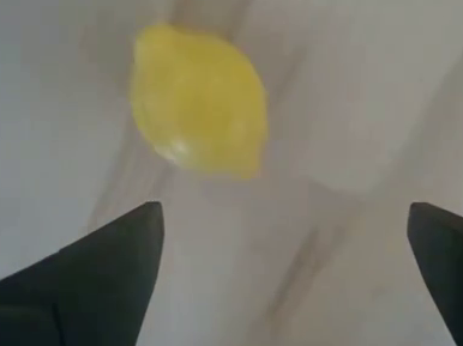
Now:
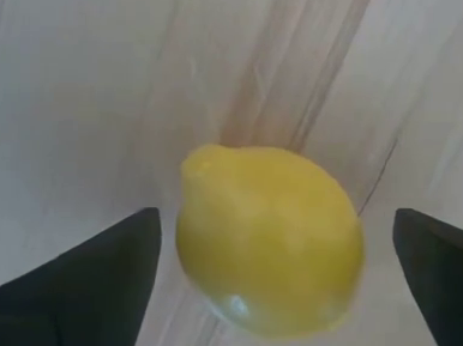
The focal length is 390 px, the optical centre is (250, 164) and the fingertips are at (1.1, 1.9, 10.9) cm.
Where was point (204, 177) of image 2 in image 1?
[154, 55]
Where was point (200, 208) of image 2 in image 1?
[151, 75]
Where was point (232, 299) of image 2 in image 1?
[172, 145]
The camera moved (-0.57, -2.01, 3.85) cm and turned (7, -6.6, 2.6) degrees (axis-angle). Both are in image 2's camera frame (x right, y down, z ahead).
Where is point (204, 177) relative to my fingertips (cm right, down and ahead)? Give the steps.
Same point in image 1: (154, 55)
Lens distortion: small
Corrected for the turn = (154, 55) rotated by (-7, 6.6, -2.6) degrees = (199, 110)
Shift in y = 110 - 177 = -67 px
Pixels from centre = 110 - 164 = -54 px
Depth = (focal length · move down - pixels from centre · move ahead) / shift = (390 · (-2.01) - (-54) · 3.85) / (-67) = (-783.9 - (-207.9)) / (-67) = -576 / (-67) = 8.6 cm
Right of the camera = (x - centre x) · depth / focal length = (204 - 250) · 8.6 / 390 = -1.0 cm
Down from the camera = (y - centre y) · depth / focal length = (177 - 164) · 8.6 / 390 = 0.3 cm
From the fingertips = (right, down, depth) - fingertips = (-1.0, 0.3, 8.6) - (1.1, 1.9, 10.9) = (-2.1, -1.6, -2.3) cm
Between the fingers? no
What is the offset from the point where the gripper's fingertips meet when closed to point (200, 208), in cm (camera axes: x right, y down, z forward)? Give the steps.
Same point in image 1: (151, 75)
Lens distortion: small
Corrected for the turn = (151, 75) rotated by (-7, 6.6, -2.6) degrees = (196, 129)
Shift in y = 129 - 208 = -79 px
Pixels from centre = 129 - 164 = -35 px
Depth = (focal length · move down - pixels from centre · move ahead) / shift = (390 · (-2.01) - (-35) · 3.85) / (-79) = (-783.9 - (-134.75)) / (-79) = -649.15 / (-79) = 8.2 cm
Right of the camera = (x - centre x) · depth / focal length = (200 - 250) · 8.2 / 390 = -1.1 cm
Down from the camera = (y - centre y) · depth / focal length = (208 - 164) · 8.2 / 390 = 0.9 cm
From the fingertips = (right, down, depth) - fingertips = (-1.1, 0.9, 8.2) - (1.1, 1.9, 10.9) = (-2.2, -1.0, -2.7) cm
Between the fingers? maybe
